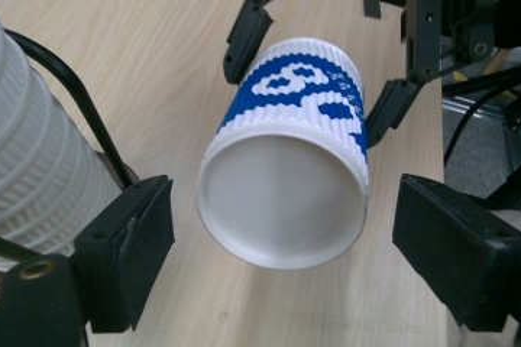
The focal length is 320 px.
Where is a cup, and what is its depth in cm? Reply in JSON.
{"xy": [281, 191], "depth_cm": 10.7}
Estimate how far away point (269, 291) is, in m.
0.214
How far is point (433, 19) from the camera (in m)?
0.139
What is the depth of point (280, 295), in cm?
21.4
